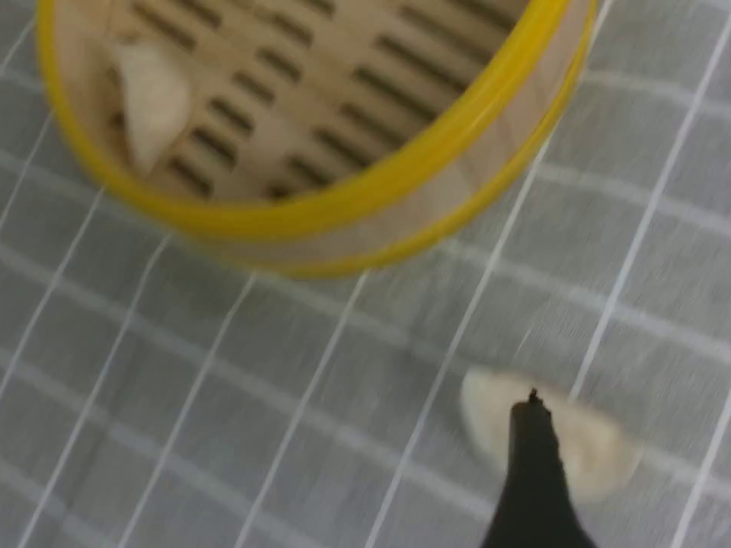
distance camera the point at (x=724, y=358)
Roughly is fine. 24cm
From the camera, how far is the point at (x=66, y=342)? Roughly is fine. 34cm
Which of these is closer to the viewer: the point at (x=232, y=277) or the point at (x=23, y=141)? The point at (x=232, y=277)
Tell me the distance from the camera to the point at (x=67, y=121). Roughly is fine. 26cm
